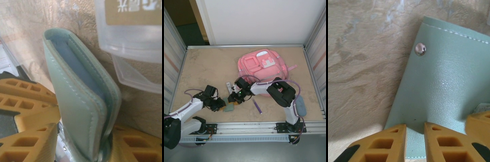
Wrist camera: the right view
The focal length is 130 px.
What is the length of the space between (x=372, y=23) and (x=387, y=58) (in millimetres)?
20

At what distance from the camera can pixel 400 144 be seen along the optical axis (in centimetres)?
6.5

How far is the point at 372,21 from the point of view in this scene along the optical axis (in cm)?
6.2

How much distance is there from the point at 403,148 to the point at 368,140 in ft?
0.073

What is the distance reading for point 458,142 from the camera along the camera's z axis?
0.218 feet

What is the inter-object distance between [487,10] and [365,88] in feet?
0.330

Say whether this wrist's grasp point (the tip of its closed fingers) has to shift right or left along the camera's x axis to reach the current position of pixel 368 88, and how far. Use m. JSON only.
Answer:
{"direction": "left", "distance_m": 0.028}

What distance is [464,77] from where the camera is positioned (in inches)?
3.07

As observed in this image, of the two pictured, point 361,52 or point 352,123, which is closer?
point 361,52

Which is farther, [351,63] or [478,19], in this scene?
[478,19]

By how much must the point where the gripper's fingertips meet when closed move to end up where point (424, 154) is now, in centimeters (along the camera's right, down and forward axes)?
(1.0, 3.0, 1.9)

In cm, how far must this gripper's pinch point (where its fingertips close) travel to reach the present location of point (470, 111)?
4.2

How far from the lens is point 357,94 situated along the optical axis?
77 mm

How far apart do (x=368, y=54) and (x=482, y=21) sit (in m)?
0.088

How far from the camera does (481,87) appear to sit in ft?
0.282

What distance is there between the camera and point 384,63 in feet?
0.247

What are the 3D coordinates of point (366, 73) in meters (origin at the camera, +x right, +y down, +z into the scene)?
(-0.023, -0.004, 0.073)

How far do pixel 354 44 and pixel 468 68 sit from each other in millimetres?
63

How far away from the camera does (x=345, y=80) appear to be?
0.228 ft

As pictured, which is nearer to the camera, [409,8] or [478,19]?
[409,8]

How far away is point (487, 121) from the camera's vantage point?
0.074 metres

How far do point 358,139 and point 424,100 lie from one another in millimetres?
57

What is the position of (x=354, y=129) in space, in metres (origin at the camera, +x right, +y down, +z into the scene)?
(-0.037, 0.033, 0.089)

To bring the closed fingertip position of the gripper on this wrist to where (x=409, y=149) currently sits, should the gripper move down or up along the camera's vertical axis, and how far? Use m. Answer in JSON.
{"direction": "down", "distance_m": 0.021}

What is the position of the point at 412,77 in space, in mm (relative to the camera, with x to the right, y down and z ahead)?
(2, -2, 77)
